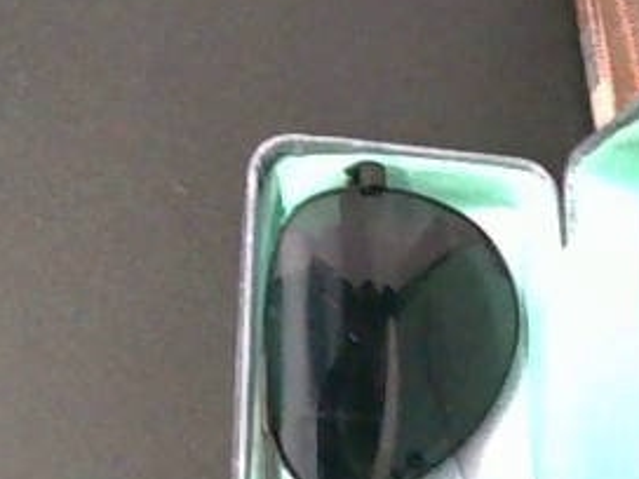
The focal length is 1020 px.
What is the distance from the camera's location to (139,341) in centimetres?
21.0

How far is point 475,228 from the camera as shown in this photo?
21.3 cm

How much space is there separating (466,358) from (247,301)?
0.045 metres

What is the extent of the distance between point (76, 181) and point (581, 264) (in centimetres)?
10.4

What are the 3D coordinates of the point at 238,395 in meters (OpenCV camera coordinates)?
(-0.015, 0.031, 0.207)

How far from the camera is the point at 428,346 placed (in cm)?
20.1

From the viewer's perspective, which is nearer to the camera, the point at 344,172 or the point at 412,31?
the point at 344,172

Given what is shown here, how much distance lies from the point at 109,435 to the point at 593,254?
0.335ft

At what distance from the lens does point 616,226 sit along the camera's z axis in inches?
7.84

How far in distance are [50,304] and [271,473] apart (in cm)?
5.4

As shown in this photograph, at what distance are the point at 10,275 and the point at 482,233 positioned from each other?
3.67 inches

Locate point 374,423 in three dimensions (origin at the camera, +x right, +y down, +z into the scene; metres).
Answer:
(0.011, 0.035, 0.196)

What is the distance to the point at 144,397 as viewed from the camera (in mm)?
208

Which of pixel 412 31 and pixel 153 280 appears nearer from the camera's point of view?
pixel 153 280

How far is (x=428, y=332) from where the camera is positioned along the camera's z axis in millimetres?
202

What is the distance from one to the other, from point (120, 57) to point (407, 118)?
6.3cm

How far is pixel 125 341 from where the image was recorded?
0.210m

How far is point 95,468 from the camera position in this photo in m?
0.202

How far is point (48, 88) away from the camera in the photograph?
222 mm

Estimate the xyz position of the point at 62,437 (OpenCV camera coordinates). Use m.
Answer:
(-0.047, 0.038, 0.203)
